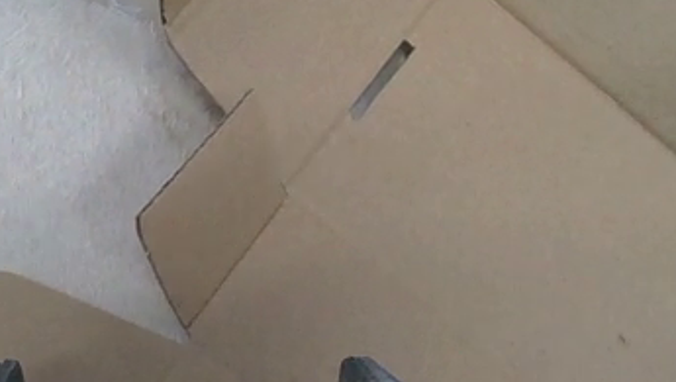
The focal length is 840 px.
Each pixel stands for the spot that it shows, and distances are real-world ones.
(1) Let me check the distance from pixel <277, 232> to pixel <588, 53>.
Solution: Approximately 12.4 cm
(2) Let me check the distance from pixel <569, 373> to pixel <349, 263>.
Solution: Approximately 7.0 cm
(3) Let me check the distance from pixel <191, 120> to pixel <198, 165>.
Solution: Approximately 2.3 cm
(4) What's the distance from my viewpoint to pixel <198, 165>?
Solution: Approximately 20.2 cm
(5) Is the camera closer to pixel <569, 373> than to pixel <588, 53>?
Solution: Yes
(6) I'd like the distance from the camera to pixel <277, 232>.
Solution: Approximately 21.8 cm
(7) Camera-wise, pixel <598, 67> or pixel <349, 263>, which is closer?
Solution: Pixel <349, 263>
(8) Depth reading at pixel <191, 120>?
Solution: Approximately 22.0 cm
